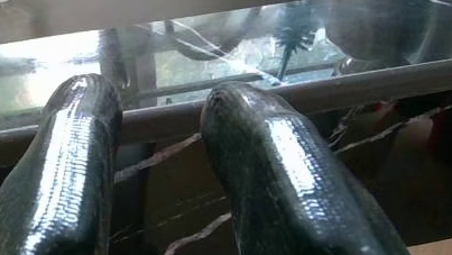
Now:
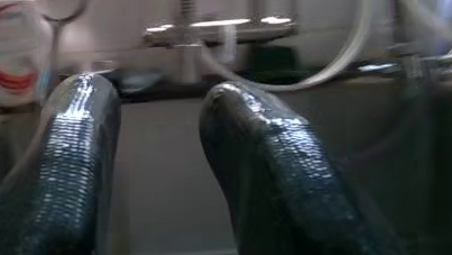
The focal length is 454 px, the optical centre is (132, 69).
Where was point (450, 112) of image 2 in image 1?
out of view
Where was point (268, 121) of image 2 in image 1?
on the gripper
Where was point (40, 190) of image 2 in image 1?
on the gripper
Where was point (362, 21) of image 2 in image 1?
out of view
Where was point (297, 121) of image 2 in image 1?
on the gripper
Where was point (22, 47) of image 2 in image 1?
out of view
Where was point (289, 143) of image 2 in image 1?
on the gripper
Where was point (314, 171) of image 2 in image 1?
on the gripper
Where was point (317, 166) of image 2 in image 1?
on the gripper
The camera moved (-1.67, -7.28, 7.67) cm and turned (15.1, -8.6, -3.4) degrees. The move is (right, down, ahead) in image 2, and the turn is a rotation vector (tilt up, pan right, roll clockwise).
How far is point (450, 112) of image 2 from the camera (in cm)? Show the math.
Same point in image 1: out of view, so can't triangulate
Depth by eye: about 49.6 cm
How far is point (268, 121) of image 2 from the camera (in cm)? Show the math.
Same point in image 1: it moves with the camera, so can't triangulate
Depth by eye: about 7.4 cm
